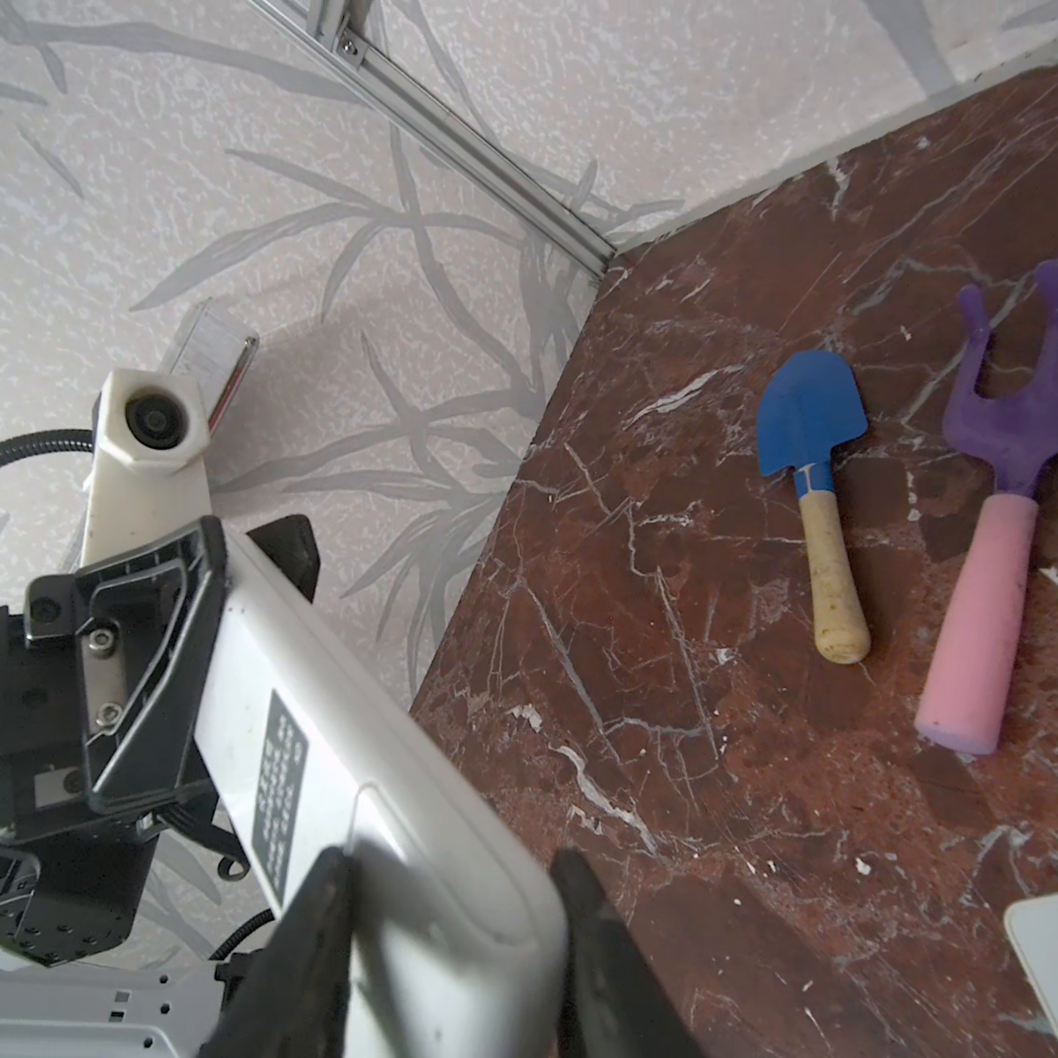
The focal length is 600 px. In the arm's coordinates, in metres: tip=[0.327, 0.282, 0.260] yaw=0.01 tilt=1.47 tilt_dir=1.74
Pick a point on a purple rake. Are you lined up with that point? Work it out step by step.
Purple rake: at (983, 622)
Spot straight below the gripper: (435, 874)
Gap right in the image: about 0.060 m
Gap up in the image: about 0.124 m
Image right, in the arm's axes = (cos(yaw), sin(yaw)) = (cos(0.01), sin(0.01)) = (1.000, 0.010)
Image up, in the arm's axes = (-sin(yaw), cos(yaw)) = (-0.010, 1.000)
Move = gap right * image right + gap up * image up = 0.060 * (1.000, 0.010) + 0.124 * (-0.010, 1.000) = (0.059, 0.125) m
New position = tip + move = (0.327, 0.282) + (0.059, 0.125) = (0.386, 0.407) m
Distance to move = sqrt(0.059^2 + 0.125^2) = 0.138 m
Lined up (within 0.02 m)? 0.138 >= 0.02, so no
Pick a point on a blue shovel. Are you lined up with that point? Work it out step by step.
Blue shovel: at (809, 421)
Spot straight below the gripper: (435, 874)
Gap right in the image: about 0.066 m
Gap up in the image: about 0.283 m
Image right, in the arm's axes = (cos(yaw), sin(yaw)) = (cos(0.01), sin(0.01)) = (1.000, 0.010)
Image up, in the arm's axes = (-sin(yaw), cos(yaw)) = (-0.010, 1.000)
Move = gap right * image right + gap up * image up = 0.066 * (1.000, 0.010) + 0.283 * (-0.010, 1.000) = (0.063, 0.284) m
New position = tip + move = (0.327, 0.282) + (0.063, 0.284) = (0.390, 0.566) m
Distance to move = sqrt(0.063^2 + 0.284^2) = 0.291 m
Lined up (within 0.02 m)? 0.291 >= 0.02, so no
